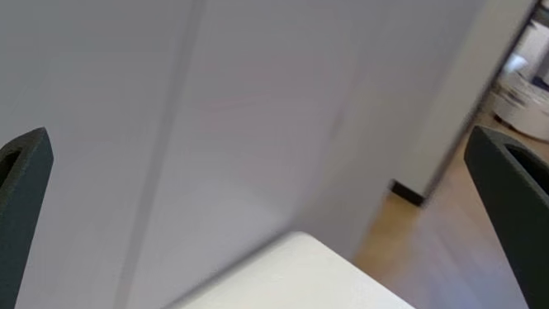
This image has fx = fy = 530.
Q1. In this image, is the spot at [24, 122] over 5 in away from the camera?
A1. Yes

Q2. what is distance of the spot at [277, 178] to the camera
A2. Roughly 0.672 m

